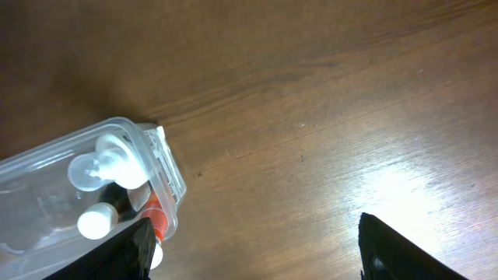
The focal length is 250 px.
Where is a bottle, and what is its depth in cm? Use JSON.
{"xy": [120, 205], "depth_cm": 27.0}
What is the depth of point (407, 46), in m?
0.324
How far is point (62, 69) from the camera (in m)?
0.333
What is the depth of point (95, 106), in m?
0.338
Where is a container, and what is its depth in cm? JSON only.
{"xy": [43, 203], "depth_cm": 35.6}
